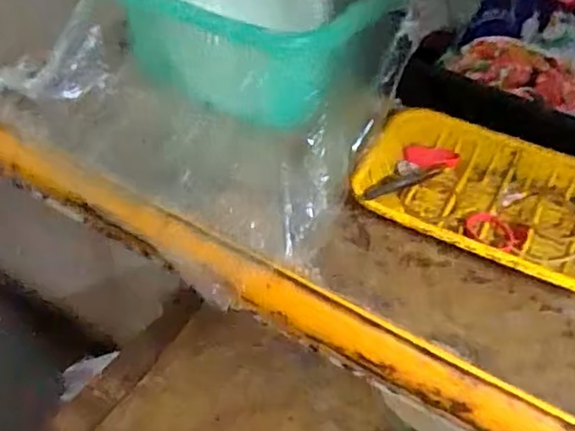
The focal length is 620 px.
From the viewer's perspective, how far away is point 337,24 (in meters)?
0.409

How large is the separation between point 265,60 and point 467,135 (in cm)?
15.5

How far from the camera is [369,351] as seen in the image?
13.52 inches

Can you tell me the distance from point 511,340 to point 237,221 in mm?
177

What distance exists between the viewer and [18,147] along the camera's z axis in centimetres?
43.1

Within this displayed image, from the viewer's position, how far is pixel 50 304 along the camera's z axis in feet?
5.268

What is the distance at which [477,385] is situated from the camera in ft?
1.069

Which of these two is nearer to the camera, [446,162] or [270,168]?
[270,168]

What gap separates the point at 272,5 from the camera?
53.4cm

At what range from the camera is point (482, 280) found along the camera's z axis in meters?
0.382

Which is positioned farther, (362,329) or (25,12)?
(25,12)

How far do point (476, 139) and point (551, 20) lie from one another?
11.7 cm

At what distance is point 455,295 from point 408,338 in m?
0.048

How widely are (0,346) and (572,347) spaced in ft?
5.163

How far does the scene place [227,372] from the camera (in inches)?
29.15

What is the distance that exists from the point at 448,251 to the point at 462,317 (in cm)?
5.1

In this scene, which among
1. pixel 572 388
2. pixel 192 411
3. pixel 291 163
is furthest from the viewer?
pixel 192 411

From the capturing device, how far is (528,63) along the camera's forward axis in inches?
18.42

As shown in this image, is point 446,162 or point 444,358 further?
point 446,162

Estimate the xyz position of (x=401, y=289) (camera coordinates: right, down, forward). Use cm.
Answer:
(6.9, 4.5, 37.3)

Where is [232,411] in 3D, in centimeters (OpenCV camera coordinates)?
(-6.4, 23.1, 71.9)

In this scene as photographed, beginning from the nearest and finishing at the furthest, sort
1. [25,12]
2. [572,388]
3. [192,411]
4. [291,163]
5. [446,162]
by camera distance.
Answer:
[572,388] → [291,163] → [446,162] → [192,411] → [25,12]

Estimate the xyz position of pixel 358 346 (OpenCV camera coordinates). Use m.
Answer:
(0.040, 0.074, 0.346)
